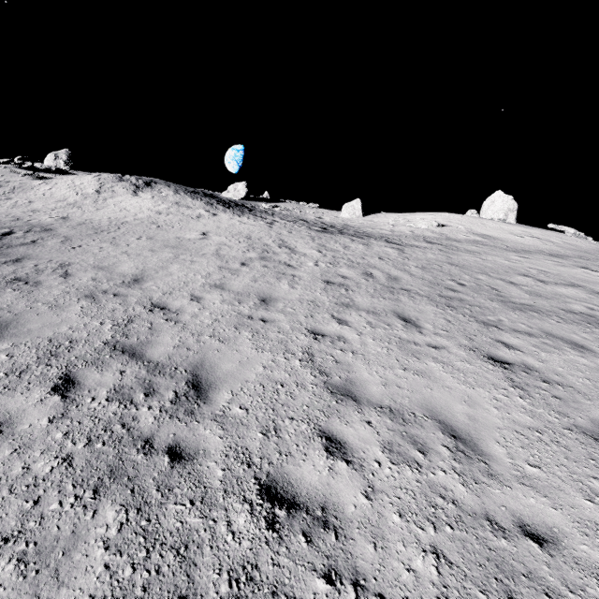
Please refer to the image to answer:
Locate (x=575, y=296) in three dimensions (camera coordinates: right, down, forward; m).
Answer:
(10.84, -0.13, 11.78)

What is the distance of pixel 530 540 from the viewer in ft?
10.4

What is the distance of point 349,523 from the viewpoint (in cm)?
315

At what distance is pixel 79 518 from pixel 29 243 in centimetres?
1288

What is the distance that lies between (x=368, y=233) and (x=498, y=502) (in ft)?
75.2

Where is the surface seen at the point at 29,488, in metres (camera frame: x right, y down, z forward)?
(-2.80, 1.95, 3.10)

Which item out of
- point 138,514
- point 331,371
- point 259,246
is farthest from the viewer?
point 259,246

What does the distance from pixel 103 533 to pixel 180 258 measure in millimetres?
10509

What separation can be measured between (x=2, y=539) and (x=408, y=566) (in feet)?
12.1

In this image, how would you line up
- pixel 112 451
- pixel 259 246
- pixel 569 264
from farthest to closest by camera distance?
pixel 569 264 → pixel 259 246 → pixel 112 451

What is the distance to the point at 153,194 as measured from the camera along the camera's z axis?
91.7ft

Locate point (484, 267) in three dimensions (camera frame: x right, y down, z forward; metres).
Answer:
(9.54, -1.67, 15.46)

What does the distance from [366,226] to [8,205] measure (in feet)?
90.7

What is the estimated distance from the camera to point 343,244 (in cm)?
1817

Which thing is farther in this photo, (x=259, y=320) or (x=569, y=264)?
(x=569, y=264)

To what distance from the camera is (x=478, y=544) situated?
308cm

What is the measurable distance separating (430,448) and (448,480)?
19.1 inches

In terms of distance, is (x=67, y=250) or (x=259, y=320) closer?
(x=259, y=320)

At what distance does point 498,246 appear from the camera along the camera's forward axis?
22359 mm

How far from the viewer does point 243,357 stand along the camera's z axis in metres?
5.93

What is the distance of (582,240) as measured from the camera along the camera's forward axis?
2562cm

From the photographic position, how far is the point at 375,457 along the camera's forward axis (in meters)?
3.98

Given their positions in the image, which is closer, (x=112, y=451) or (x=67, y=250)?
(x=112, y=451)
